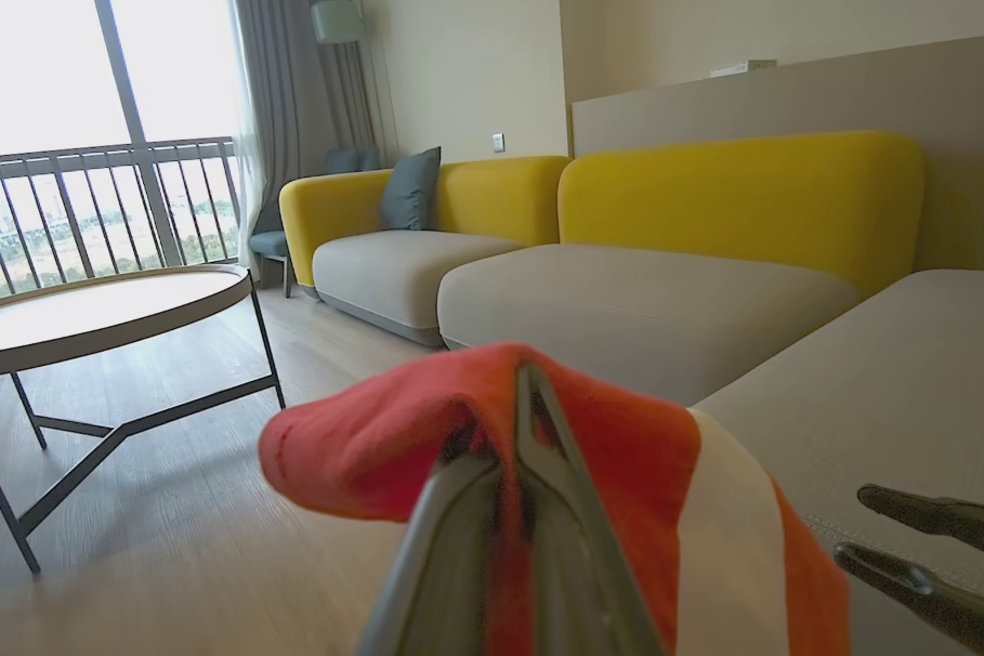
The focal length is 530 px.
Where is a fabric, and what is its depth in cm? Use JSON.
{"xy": [805, 199], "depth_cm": 134.8}
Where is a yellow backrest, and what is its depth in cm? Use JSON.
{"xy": [498, 194], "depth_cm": 226.6}
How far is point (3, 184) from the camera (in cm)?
258.5
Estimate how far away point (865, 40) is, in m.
1.65
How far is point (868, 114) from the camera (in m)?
1.46
